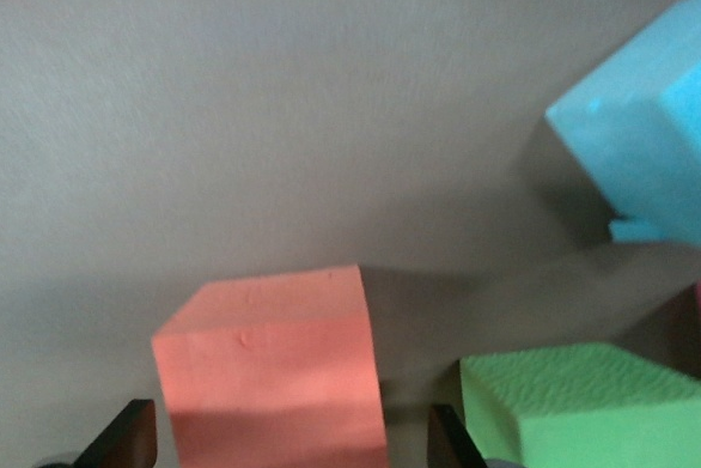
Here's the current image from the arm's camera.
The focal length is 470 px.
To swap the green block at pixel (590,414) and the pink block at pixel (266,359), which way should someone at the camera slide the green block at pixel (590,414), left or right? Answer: left
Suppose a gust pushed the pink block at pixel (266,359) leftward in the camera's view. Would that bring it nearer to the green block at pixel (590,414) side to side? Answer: no
